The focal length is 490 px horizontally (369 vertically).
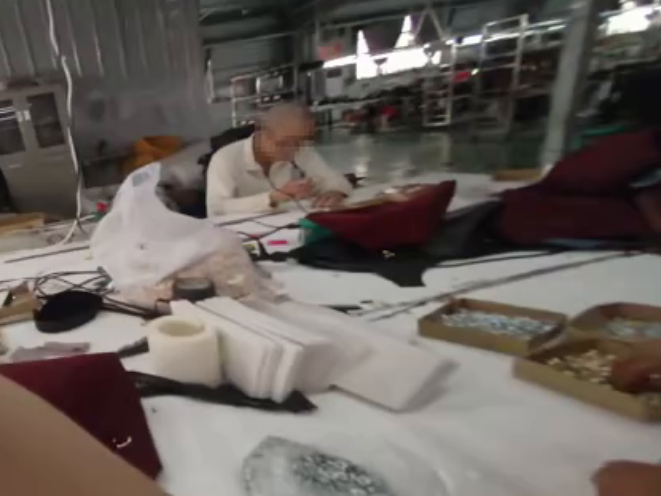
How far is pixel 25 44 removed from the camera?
12.502 feet

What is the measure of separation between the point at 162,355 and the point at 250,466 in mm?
259

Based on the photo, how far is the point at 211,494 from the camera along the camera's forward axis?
1.809 feet

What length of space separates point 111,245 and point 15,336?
338 millimetres

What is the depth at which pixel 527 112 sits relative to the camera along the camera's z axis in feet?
29.750

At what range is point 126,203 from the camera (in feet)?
3.005

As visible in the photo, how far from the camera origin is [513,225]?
160.5 centimetres

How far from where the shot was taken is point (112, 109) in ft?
14.490

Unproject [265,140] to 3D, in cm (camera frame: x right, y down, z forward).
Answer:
(-18.9, -48.7, 189.7)

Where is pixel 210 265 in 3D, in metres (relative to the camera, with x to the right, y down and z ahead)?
(-0.194, 0.041, 1.012)

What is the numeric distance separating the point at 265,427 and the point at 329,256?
2.545ft

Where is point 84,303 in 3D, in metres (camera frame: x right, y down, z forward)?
(-0.469, 0.156, 1.024)

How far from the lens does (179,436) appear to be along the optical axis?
2.115ft

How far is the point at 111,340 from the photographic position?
0.925 m

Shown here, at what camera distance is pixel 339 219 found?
4.714 ft
